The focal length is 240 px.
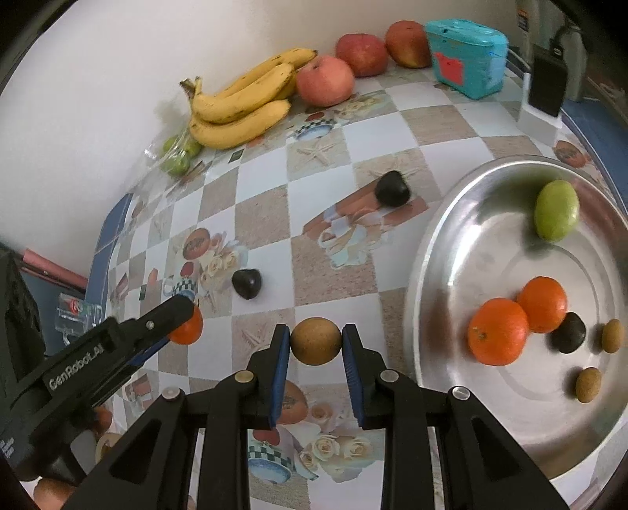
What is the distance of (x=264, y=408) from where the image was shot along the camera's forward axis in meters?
0.07

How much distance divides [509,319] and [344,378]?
0.12 meters

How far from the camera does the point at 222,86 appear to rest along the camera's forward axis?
311 millimetres

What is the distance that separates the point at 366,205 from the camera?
18.9 centimetres

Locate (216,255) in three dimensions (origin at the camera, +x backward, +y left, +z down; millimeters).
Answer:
(-246, 104, -16)

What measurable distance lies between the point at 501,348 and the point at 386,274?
95 mm

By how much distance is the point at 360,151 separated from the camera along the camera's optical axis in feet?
0.68

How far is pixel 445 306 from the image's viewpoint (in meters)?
0.14

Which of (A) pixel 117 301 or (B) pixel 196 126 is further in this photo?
(A) pixel 117 301

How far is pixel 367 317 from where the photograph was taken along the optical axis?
0.536ft

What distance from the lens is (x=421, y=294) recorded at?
125mm

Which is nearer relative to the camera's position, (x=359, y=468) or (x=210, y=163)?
(x=359, y=468)

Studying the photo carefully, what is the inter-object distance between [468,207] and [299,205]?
0.473 feet

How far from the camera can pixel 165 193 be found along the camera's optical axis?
36.3 cm

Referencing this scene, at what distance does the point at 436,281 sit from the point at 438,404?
0.285ft

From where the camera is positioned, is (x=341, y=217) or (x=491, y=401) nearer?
(x=491, y=401)

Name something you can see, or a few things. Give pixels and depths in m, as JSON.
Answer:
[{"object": "brown fruit", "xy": [316, 340], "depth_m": 0.108}, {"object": "steel tray", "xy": [439, 251], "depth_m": 0.134}]

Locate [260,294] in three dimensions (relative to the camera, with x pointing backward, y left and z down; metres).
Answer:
(-0.206, 0.045, 0.021)
